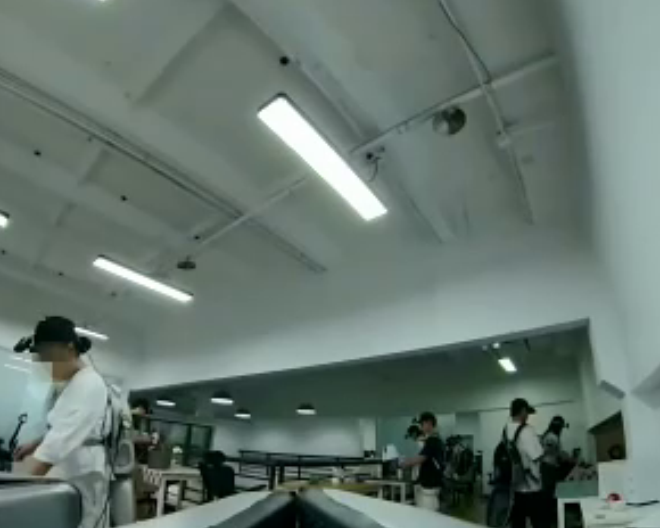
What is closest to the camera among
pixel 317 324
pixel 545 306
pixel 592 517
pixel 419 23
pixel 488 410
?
pixel 592 517

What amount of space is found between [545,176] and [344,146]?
5.059 feet

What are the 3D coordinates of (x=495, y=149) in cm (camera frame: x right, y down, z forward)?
(120.5, -86.1, 242.4)

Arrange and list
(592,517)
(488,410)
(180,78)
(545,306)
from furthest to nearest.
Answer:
(488,410) → (545,306) → (180,78) → (592,517)

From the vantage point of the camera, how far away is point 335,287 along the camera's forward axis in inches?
157.90

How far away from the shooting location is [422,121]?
6.612ft

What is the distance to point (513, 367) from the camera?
5.013 metres

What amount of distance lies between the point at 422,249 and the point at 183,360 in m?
4.242

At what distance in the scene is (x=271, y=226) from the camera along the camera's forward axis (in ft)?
11.704

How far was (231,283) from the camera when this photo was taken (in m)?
4.918

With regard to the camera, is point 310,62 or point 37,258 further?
point 37,258

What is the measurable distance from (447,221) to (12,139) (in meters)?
4.260

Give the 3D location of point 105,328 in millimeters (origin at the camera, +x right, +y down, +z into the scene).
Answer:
(-4161, 1109, 5572)

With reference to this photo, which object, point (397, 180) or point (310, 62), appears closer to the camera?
point (310, 62)

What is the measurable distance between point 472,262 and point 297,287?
2.168 meters

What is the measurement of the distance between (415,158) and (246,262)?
8.628 ft

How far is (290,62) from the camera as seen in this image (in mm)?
2093

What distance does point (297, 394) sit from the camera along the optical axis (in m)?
5.541

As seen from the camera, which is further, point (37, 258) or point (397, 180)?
point (37, 258)

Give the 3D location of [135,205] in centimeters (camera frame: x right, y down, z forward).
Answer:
(-213.0, -69.5, 350.6)

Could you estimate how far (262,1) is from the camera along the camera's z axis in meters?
1.658

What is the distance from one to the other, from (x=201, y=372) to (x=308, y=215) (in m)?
3.154

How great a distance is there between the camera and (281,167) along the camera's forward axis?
2882 millimetres
